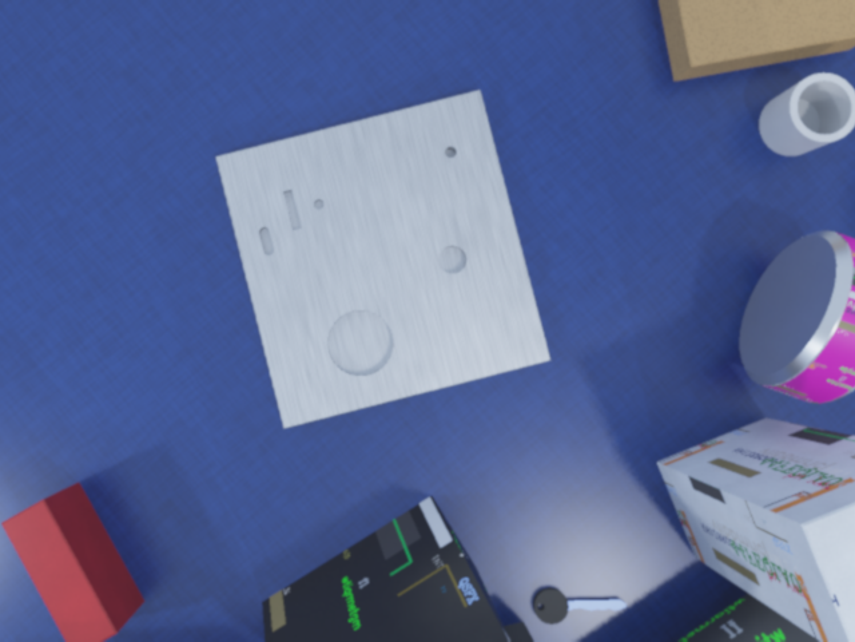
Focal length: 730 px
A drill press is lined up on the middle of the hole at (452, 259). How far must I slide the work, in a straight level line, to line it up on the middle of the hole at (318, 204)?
8.2 cm

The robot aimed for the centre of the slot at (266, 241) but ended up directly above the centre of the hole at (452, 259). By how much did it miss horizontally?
10.6 cm

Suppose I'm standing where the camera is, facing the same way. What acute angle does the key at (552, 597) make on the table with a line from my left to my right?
10 deg

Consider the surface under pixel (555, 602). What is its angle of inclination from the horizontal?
0 deg

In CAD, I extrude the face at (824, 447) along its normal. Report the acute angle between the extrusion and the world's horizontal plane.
0 deg

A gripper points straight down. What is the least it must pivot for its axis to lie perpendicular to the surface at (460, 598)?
69 deg

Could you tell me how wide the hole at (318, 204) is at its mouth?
0.6 cm

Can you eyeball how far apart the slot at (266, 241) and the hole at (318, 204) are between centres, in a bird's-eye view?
3.6 cm

